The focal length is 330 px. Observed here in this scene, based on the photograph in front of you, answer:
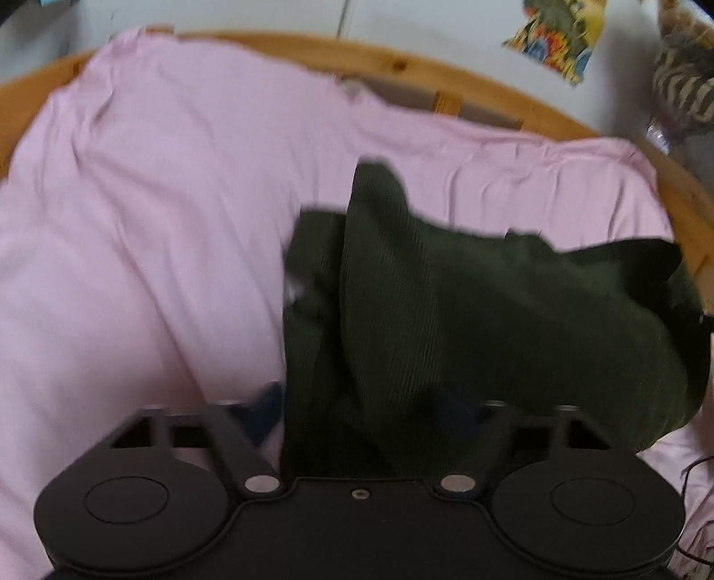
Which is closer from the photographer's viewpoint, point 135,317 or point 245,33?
point 135,317

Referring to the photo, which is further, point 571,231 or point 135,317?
point 571,231

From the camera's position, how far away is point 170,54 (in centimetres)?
29.7

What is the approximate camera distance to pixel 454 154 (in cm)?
48.1

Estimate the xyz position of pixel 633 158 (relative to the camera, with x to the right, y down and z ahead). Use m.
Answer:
(0.607, -0.331, 0.515)

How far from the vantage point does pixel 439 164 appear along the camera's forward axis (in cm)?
45.1

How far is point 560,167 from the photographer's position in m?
0.531

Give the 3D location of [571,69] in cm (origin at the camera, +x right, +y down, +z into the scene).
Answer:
(46.5, -52.5, 49.6)

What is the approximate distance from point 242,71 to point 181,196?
0.239 metres

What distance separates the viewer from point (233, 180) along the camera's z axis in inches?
11.45

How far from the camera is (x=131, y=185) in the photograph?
221mm

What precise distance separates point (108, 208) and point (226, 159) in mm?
132

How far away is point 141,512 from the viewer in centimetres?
4.3

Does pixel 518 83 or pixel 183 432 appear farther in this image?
pixel 518 83

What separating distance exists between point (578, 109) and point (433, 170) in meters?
0.506

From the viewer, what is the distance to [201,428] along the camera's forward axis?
0.275 feet

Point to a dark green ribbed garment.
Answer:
(469,312)

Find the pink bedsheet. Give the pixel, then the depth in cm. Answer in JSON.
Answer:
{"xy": [156, 201], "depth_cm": 22.9}

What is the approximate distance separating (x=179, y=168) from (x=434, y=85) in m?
0.475
